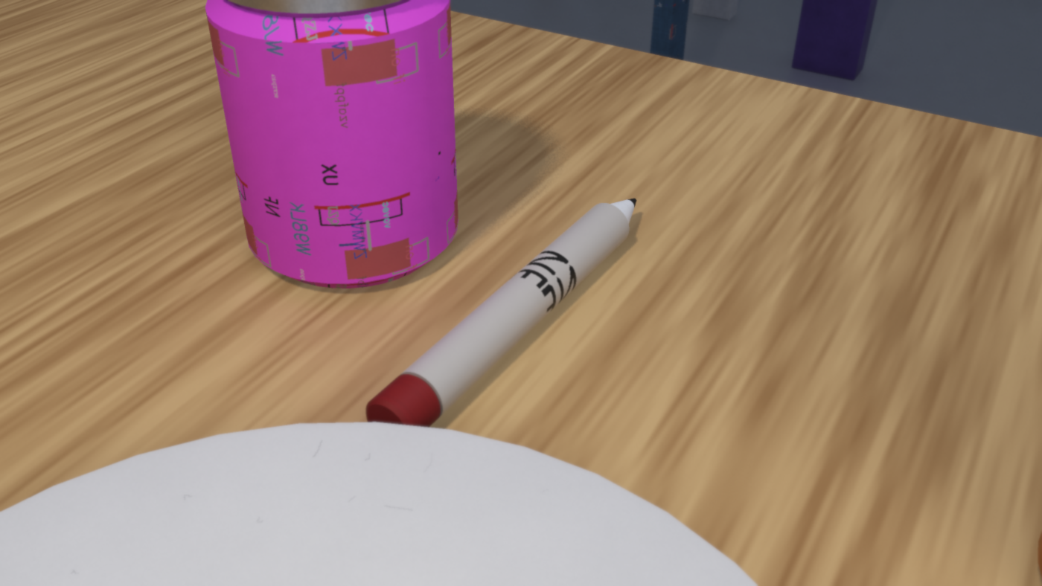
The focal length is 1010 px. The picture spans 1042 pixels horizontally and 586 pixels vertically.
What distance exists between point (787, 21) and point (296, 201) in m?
2.763

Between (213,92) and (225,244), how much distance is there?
12.7 centimetres

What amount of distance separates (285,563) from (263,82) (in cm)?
13.0

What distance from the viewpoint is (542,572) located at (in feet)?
0.704

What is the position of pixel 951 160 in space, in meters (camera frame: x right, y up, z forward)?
(0.167, 0.052, 0.391)

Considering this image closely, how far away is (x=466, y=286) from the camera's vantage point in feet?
1.048

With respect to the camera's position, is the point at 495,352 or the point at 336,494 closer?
the point at 336,494

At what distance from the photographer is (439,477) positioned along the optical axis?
23.4 centimetres

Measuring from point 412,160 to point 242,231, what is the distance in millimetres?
83

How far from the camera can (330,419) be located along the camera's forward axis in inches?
10.57

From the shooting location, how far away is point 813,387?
0.919ft

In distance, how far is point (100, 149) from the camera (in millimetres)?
395

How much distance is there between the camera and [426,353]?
269 millimetres

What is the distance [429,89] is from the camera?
0.290 metres

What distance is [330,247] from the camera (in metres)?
0.302

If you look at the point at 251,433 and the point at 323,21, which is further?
the point at 323,21

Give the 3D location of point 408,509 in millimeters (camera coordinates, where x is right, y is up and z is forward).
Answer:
(-26, -49, 228)

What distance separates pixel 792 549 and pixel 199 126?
0.293 metres

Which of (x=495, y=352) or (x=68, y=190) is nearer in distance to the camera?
(x=495, y=352)

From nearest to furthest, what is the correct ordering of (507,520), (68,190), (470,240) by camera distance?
(507,520) < (470,240) < (68,190)

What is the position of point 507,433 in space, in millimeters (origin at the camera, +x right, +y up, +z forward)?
(-4, -37, 264)

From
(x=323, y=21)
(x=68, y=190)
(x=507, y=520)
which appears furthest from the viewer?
(x=68, y=190)
